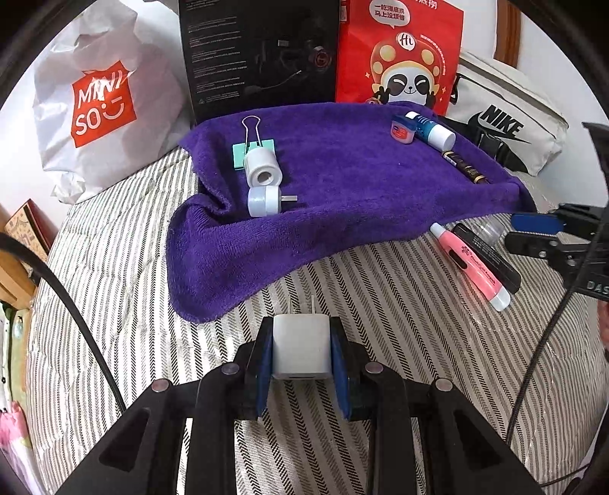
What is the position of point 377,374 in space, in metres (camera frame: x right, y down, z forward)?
(0.027, 0.039, 0.074)

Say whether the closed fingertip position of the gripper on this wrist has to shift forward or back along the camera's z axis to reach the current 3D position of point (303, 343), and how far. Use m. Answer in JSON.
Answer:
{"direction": "back", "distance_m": 0.029}

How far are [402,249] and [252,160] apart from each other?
136 mm

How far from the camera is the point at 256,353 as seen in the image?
0.087 m

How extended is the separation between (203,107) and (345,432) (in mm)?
368

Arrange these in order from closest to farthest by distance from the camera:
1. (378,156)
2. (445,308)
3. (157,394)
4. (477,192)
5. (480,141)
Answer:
(157,394), (445,308), (477,192), (378,156), (480,141)

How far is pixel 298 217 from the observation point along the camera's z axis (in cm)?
12.5

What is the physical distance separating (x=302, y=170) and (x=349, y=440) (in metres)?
0.213

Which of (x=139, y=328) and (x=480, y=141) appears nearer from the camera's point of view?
(x=139, y=328)

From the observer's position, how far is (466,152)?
0.229 metres

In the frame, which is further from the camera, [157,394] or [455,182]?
[455,182]

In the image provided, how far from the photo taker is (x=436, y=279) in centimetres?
14.4

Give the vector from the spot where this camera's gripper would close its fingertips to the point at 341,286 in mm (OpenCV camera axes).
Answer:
(26, -21, 12)

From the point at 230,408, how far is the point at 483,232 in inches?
9.35

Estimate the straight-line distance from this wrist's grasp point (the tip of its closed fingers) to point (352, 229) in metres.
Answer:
0.065

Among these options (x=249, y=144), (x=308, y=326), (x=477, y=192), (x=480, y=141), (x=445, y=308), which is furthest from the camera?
(x=480, y=141)

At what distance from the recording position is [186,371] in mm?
110

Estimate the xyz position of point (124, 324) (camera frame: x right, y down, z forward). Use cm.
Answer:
(-12.3, 4.2, 12.5)

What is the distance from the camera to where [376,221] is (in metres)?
0.139

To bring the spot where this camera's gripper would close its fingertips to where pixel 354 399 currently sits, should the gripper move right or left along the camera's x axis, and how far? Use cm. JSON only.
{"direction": "right", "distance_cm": 1.9}

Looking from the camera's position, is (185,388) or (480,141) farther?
(480,141)

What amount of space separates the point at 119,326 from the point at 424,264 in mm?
223

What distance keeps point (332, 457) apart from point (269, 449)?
0.031 metres

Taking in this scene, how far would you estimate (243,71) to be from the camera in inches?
8.69

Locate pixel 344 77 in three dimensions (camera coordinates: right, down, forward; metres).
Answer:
(0.063, -0.268, 0.252)

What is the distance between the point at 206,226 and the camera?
0.391 feet

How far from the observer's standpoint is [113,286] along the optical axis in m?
0.142
